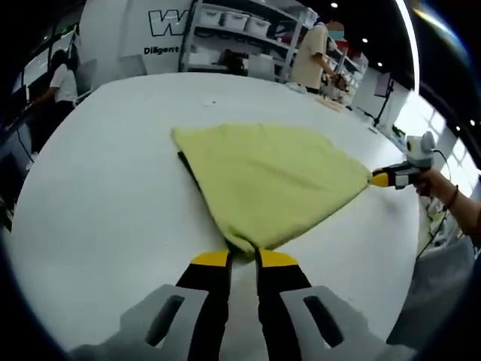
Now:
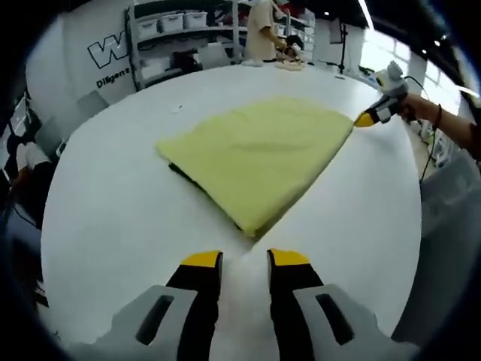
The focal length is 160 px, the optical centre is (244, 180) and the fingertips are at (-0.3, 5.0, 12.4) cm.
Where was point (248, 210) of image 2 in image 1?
[243, 231]
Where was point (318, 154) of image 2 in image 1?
[328, 199]
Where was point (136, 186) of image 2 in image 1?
[138, 161]
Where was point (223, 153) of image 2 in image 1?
[237, 164]
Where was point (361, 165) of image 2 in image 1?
[366, 225]
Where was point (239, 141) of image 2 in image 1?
[257, 158]
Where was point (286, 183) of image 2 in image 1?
[289, 217]
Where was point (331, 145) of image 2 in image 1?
[344, 194]
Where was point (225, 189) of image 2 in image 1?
[225, 201]
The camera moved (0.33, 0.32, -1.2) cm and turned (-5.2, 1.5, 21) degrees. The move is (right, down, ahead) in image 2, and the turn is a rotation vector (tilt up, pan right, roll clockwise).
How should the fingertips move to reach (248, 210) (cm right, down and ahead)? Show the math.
In image 1: (243, 231)
Lens distortion: small
Without the rotation = (243, 231) rotated by (5.2, -1.5, -21) degrees = (254, 214)
Parallax in x = 254 - 248 = 6 px, too small to triangulate
Estimated depth ~ 15.8 cm
Right of the camera = (x - centre x) * depth / focal length = (248 - 244) * 15.8 / 160 = 0.4 cm
Down from the camera = (y - centre y) * depth / focal length = (210 - 180) * 15.8 / 160 = 3.0 cm
Offset = (right, down, depth) - fingertips = (0.4, 3.0, 15.8) - (-0.3, 5.0, 12.4) = (0.7, -2.0, 3.4) cm
If I closed now, would that point be between the fingertips? no
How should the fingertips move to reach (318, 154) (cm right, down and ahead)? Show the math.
In image 1: (328, 199)
Lens distortion: small
Without the rotation = (328, 199) rotated by (5.2, -1.5, -21) degrees = (322, 154)
Parallax in x = 322 - 318 = 4 px, too small to triangulate
Estimated depth ~ 22.7 cm
Right of the camera ~ 11.5 cm
Down from the camera ~ -4.0 cm
Offset = (right, down, depth) - fingertips = (11.5, -4.0, 22.7) - (-0.3, 5.0, 12.4) = (11.8, -9.0, 10.3) cm
If I closed now, would that point be between the fingertips? no
